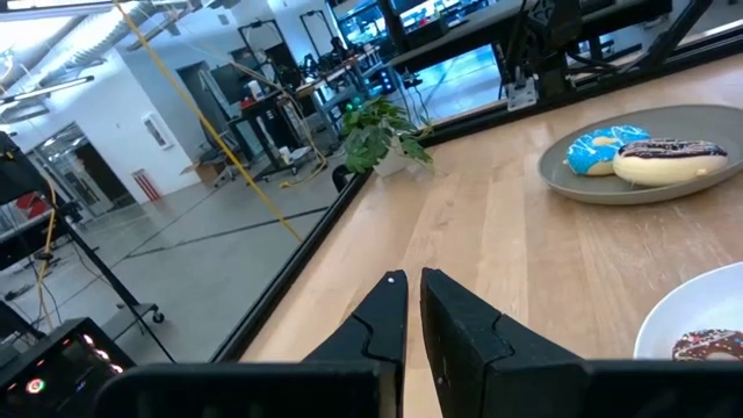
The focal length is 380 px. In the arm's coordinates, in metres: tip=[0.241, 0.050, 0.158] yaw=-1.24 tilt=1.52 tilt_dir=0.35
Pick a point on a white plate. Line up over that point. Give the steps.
White plate: pixel (702, 305)
Spot straight below the gripper: below the image
Error right in the image ~ 0.147 m
Error up in the image ~ 0.098 m
Image right, in the arm's axes = (cos(yaw), sin(yaw)) = (cos(-1.24), sin(-1.24)) = (0.325, -0.946)
Image up, in the arm's axes = (-sin(yaw), cos(yaw)) = (0.946, 0.325)
Move = error right * image right + error up * image up = 0.147 * (0.325, -0.946) + 0.098 * (0.946, 0.325) = (0.140, -0.107) m
New position = tip + move = (0.241, 0.050) + (0.140, -0.107) = (0.381, -0.057) m
Length of the move = sqrt(0.140**2 + (-0.107)**2) = 0.176 m
Lined up before the move (within 0.02 m)? 0.176 >= 0.02, so no
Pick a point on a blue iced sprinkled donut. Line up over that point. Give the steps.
Blue iced sprinkled donut: pixel (592, 151)
Spot straight below the gripper: below the image
Error right in the image ~ 0.194 m
Error up in the image ~ 0.307 m
Image right, in the arm's axes = (cos(yaw), sin(yaw)) = (cos(-1.24), sin(-1.24)) = (0.325, -0.946)
Image up, in the arm's axes = (-sin(yaw), cos(yaw)) = (0.946, 0.325)
Move = error right * image right + error up * image up = 0.194 * (0.325, -0.946) + 0.307 * (0.946, 0.325) = (0.353, -0.084) m
New position = tip + move = (0.241, 0.050) + (0.353, -0.084) = (0.594, -0.034) m
Length of the move = sqrt(0.353**2 + (-0.084)**2) = 0.363 m
Lined up before the move (within 0.02 m)? 0.363 >= 0.02, so no
